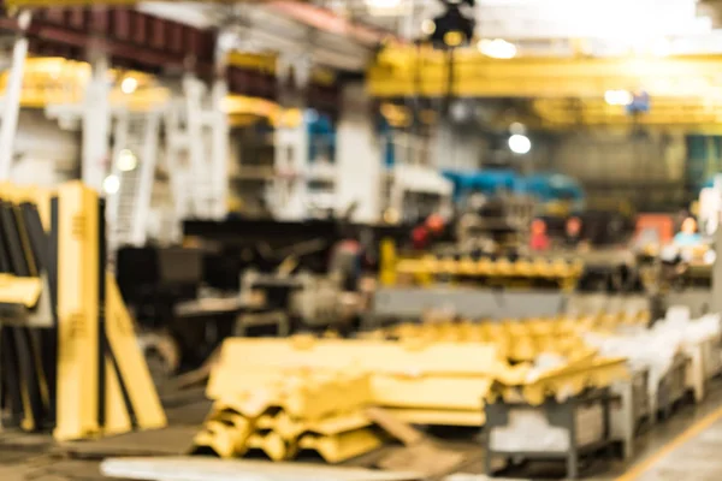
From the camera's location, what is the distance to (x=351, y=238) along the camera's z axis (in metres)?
18.8

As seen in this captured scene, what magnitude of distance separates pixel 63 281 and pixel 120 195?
8445 mm

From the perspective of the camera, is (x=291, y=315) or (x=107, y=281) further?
(x=291, y=315)

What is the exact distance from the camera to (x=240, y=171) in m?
24.0

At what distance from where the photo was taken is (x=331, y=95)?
25688 mm

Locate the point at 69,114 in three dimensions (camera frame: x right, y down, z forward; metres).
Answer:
(-3.71, -1.60, 15.97)

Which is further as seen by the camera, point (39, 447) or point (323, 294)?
point (323, 294)

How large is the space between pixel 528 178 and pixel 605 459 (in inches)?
1054

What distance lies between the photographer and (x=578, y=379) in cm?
801

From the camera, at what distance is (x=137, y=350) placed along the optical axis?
9.62 meters

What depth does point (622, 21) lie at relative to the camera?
18.8 m

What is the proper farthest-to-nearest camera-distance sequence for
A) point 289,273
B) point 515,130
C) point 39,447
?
point 515,130
point 289,273
point 39,447

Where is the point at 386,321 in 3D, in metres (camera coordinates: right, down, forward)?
(0.30, 0.96, 14.77)

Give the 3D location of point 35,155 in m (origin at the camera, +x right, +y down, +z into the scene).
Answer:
(-3.95, -1.03, 15.24)

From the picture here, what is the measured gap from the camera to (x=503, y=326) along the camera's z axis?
38.8ft

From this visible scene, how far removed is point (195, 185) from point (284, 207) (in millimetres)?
4637

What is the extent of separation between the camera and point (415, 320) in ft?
47.4

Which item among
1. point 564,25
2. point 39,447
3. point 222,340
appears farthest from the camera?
point 564,25

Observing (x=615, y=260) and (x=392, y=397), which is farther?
(x=615, y=260)

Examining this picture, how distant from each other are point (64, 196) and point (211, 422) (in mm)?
2129

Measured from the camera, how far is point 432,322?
13.3 meters

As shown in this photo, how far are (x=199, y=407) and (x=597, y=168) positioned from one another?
35240 millimetres

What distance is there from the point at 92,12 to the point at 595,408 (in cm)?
1019
